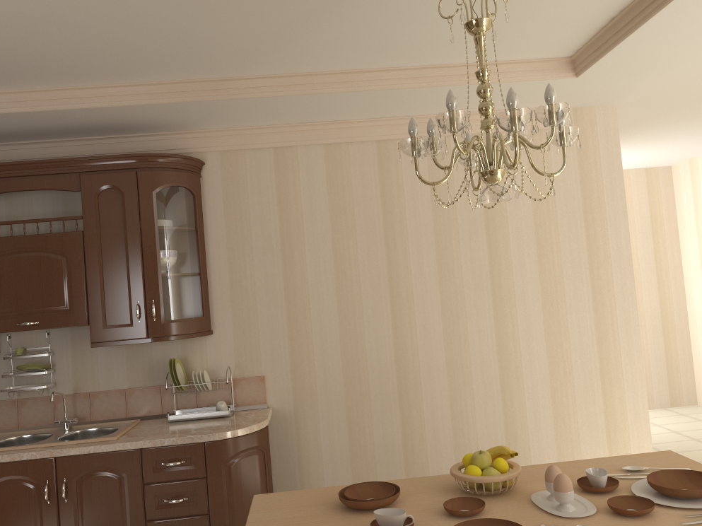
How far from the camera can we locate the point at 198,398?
12.0ft

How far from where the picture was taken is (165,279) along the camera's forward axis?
3423 mm

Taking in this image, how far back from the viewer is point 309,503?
6.94ft

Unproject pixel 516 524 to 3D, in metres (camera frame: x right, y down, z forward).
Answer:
(0.44, 0.70, 1.68)

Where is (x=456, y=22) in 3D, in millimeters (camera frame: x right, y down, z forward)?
(460, -1048, 2733)

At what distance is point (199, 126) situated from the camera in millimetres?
3628

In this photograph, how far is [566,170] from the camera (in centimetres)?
389

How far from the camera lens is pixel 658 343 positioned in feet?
21.3

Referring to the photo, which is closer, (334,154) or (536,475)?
(536,475)

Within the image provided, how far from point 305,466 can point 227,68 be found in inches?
88.9

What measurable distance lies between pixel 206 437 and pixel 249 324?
2.66 ft

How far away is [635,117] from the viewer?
14.1 feet

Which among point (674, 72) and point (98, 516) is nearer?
point (98, 516)

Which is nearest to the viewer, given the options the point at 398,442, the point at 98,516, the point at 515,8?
the point at 515,8

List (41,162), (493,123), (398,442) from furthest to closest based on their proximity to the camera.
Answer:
(398,442) → (41,162) → (493,123)

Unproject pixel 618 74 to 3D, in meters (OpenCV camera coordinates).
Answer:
(1.42, -1.00, 3.33)

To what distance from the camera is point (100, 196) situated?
340cm

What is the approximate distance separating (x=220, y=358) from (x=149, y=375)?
0.42m

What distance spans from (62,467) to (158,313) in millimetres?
873

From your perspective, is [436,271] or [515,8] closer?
[515,8]

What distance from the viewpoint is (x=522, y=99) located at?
364cm

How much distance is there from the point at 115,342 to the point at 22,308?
0.52 metres

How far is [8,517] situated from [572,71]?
3593 mm
